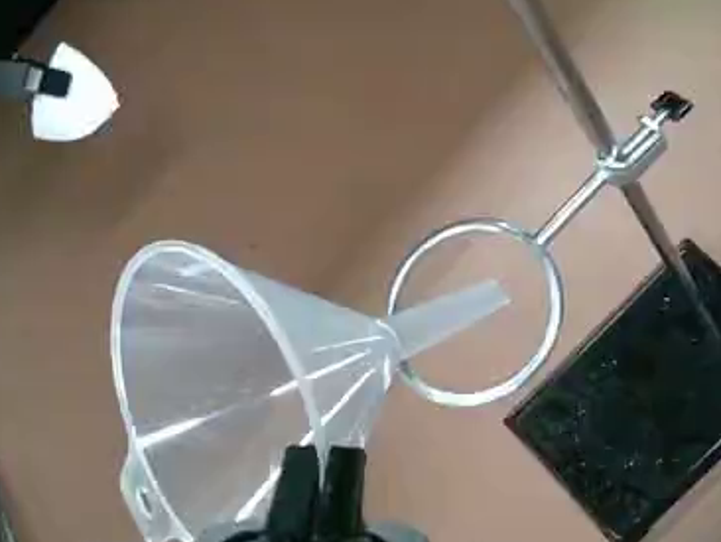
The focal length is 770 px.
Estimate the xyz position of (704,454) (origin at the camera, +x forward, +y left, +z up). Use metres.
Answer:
(0.552, -0.248, -0.132)

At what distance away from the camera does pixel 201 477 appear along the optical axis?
239 mm

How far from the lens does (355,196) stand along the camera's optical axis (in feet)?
2.612

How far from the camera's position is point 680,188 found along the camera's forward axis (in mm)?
629

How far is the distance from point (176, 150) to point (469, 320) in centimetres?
74.9

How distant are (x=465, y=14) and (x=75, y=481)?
0.669 meters

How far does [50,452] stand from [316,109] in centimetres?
50.5

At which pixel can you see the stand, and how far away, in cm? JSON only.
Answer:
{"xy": [672, 399], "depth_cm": 57.2}

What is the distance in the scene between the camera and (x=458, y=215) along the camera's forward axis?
2.389ft

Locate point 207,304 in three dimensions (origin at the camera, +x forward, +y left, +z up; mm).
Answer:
(222, 44, -9)

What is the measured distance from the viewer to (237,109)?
3.045 feet

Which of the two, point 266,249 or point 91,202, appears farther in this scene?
point 91,202

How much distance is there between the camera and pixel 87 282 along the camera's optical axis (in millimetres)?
966

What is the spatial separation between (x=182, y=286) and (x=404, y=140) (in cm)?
59.4

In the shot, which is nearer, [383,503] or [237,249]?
[383,503]

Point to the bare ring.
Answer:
(544, 347)

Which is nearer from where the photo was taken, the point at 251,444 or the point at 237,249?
the point at 251,444

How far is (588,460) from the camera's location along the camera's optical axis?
59.2 centimetres

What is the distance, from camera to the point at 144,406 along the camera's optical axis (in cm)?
22.7
